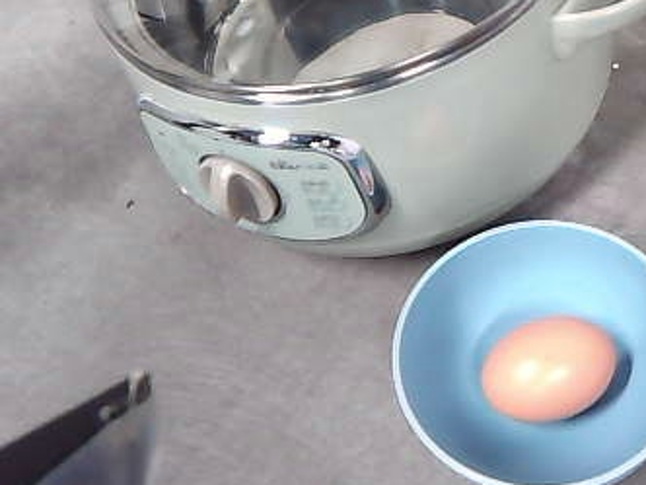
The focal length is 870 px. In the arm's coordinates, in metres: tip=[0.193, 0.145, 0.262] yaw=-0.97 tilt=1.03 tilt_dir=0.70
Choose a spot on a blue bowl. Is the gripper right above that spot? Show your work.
Blue bowl: at (444, 427)
Spot straight below the gripper: below the image
Gap right in the image ≈ -0.022 m
Gap up in the image ≈ 0.093 m
Image right, in the arm's axes = (cos(yaw), sin(yaw)) = (cos(-0.97), sin(-0.97)) = (0.565, -0.825)
Image up, in the arm's axes = (-sin(yaw), cos(yaw)) = (0.825, 0.565)
Move = gap right · image right + gap up · image up = -0.022 · (0.565, -0.825) + 0.093 · (0.825, 0.565) = (0.064, 0.071) m
Target = tip + move = (0.193, 0.145) + (0.064, 0.071) = (0.257, 0.216) m
Length of the move = √(0.064² + 0.071²) = 0.096 m
Lined up (within 0.02 m)? 0.096 ≥ 0.02, so no
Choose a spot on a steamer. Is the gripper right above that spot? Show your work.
Steamer: at (444, 135)
Spot straight below the gripper: below the image
Gap right in the image ≈ -0.013 m
Gap up in the image ≈ 0.190 m
Image right, in the arm's axes = (cos(yaw), sin(yaw)) = (cos(-0.97), sin(-0.97)) = (0.565, -0.825)
Image up, in the arm's axes = (-sin(yaw), cos(yaw)) = (0.825, 0.565)
Move = gap right · image right + gap up · image up = -0.013 · (0.565, -0.825) + 0.190 · (0.825, 0.565) = (0.149, 0.118) m
Target = tip + move = (0.193, 0.145) + (0.149, 0.118) = (0.342, 0.263) m
Length of the move = √(0.149² + 0.118²) = 0.190 m
Lined up (within 0.02 m)? 0.190 ≥ 0.02, so no
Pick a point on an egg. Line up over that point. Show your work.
Egg: at (545, 369)
Spot straight below the gripper: below the image
Gap right in the image ≈ 0.021 m
Gap up in the image ≈ 0.114 m
Image right, in the arm's axes = (cos(yaw), sin(yaw)) = (cos(-0.97), sin(-0.97)) = (0.565, -0.825)
Image up, in the arm's axes = (-sin(yaw), cos(yaw)) = (0.825, 0.565)
Move = gap right · image right + gap up · image up = 0.021 · (0.565, -0.825) + 0.114 · (0.825, 0.565) = (0.106, 0.047) m
Target = tip + move = (0.193, 0.145) + (0.106, 0.047) = (0.299, 0.192) m
Length of the move = √(0.106² + 0.047²) = 0.116 m
Lined up before the move (within 0.02 m)? 0.116 ≥ 0.02, so no
